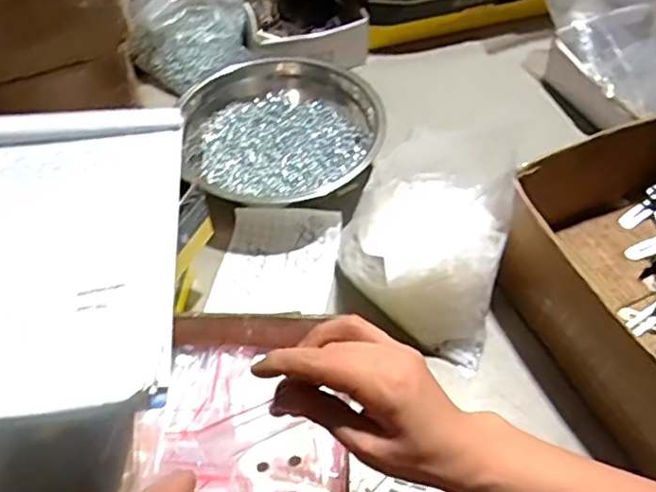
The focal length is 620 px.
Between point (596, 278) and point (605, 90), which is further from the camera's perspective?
point (605, 90)

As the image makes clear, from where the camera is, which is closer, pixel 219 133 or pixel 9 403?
pixel 9 403

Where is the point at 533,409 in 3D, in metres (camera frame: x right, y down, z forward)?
(0.192, 0.154, 0.573)

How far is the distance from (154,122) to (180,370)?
0.233 meters

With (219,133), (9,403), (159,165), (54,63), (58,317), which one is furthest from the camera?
(219,133)

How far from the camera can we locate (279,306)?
64.0cm

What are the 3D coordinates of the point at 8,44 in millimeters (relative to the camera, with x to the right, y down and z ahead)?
(-342, -214, 663)

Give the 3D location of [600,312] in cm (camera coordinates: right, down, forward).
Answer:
(22.2, 5.5, 50.5)

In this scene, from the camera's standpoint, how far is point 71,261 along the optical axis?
493mm

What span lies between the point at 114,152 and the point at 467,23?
1.872ft

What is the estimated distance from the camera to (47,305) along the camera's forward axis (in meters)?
0.466

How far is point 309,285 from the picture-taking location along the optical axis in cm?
66.1

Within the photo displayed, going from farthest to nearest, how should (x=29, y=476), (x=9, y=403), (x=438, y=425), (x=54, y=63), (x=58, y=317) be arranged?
1. (x=54, y=63)
2. (x=29, y=476)
3. (x=58, y=317)
4. (x=9, y=403)
5. (x=438, y=425)

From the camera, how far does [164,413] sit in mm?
526

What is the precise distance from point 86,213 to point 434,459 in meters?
0.351

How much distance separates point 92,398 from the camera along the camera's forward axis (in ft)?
1.347

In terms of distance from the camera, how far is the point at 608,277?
65.2cm

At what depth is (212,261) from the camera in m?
0.684

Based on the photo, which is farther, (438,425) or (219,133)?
(219,133)

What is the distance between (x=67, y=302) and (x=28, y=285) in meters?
0.041

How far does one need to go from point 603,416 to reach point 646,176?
0.298 metres

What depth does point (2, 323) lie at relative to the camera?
0.458m

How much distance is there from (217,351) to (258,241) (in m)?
0.173
